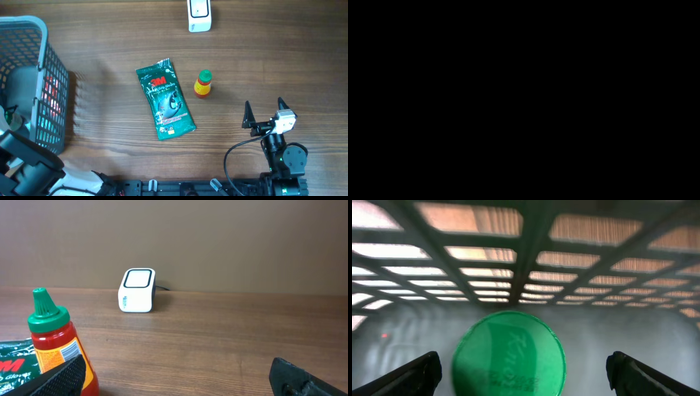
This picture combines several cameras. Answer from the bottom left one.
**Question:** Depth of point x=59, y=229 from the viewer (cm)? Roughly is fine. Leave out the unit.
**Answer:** 61

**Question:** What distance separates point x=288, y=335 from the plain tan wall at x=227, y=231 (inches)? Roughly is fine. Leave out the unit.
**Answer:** 12

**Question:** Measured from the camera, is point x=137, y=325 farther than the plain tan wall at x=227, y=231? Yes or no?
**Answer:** No.

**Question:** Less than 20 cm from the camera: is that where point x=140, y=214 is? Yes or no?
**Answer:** No.

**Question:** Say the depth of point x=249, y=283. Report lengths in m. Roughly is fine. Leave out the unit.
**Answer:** 0.60

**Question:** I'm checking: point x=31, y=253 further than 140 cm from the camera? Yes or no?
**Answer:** No.

